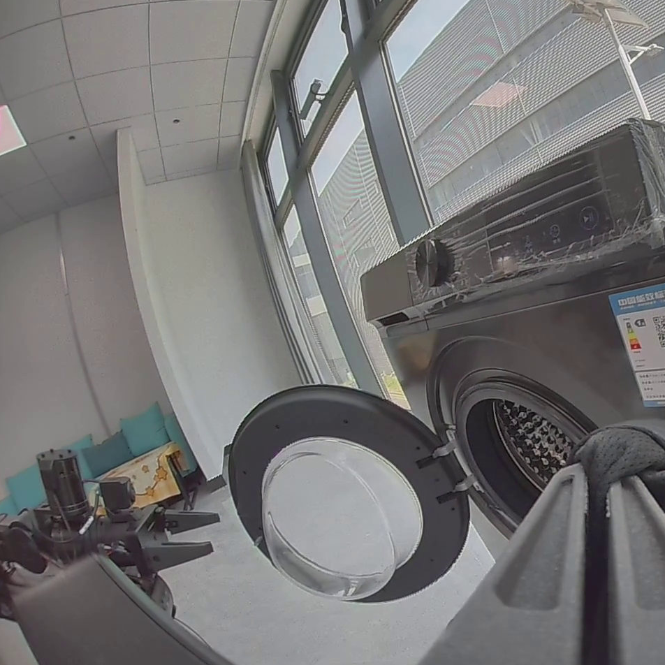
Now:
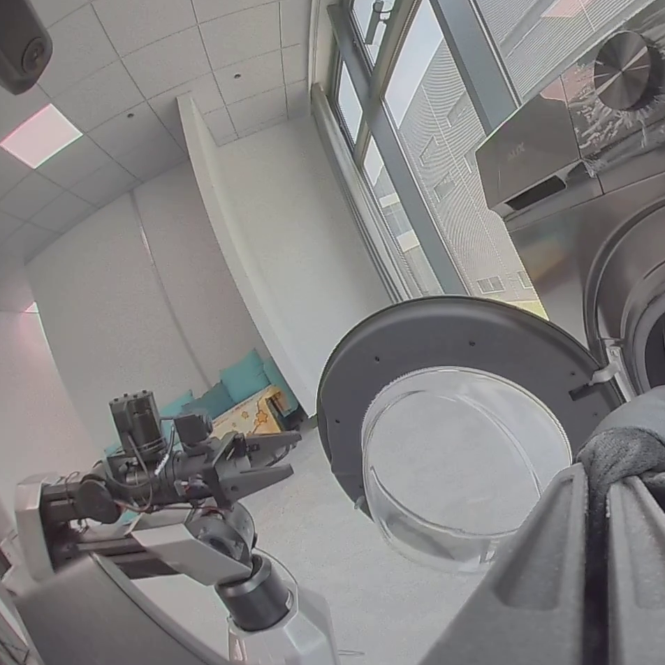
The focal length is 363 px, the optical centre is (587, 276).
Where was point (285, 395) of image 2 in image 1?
[184, 454]
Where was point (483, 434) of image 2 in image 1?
[351, 488]
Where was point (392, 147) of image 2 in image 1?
[311, 215]
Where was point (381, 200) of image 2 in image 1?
[294, 259]
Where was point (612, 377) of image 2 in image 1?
[451, 452]
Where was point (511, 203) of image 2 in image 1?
[380, 321]
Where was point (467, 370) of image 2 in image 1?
[344, 441]
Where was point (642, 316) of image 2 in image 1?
[460, 410]
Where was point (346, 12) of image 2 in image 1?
[287, 80]
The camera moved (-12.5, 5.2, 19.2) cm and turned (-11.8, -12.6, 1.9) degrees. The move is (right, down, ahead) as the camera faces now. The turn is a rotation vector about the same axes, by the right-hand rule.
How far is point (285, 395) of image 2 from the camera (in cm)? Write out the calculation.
Match in image 1: (184, 454)
Lens distortion: too large to triangulate
Depth by eye: about 261.4 cm
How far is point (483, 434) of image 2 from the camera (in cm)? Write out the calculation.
Match in image 1: (351, 488)
Lens distortion: too large to triangulate
Depth by eye: about 39.9 cm
